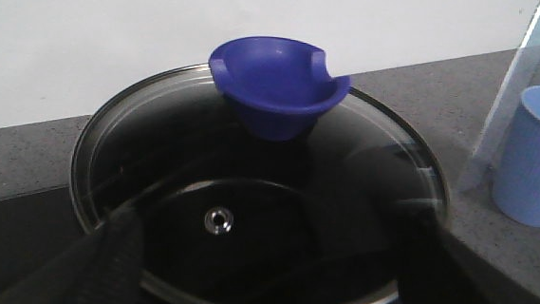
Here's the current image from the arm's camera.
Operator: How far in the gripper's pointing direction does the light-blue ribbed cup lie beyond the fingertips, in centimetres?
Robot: 24.1
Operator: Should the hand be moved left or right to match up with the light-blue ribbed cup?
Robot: right
